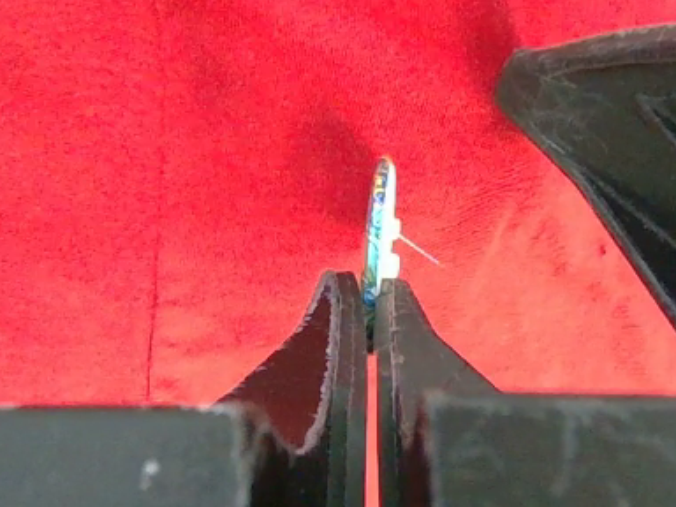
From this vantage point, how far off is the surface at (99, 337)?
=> From where the picture was taken, the surface at (99, 337) is about 0.182 m away.
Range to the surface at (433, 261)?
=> The surface at (433, 261) is at a depth of 0.207 m.
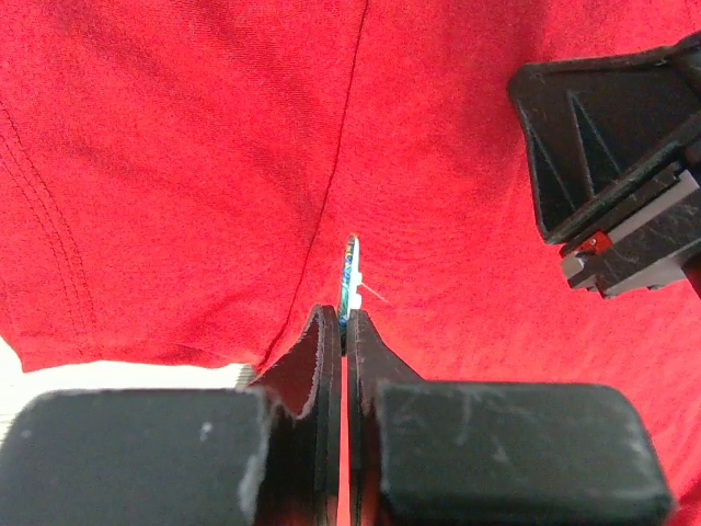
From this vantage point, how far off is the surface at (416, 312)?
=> From where the picture was taken, the surface at (416, 312) is about 0.217 m away.
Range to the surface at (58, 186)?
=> The surface at (58, 186) is at a depth of 0.148 m.
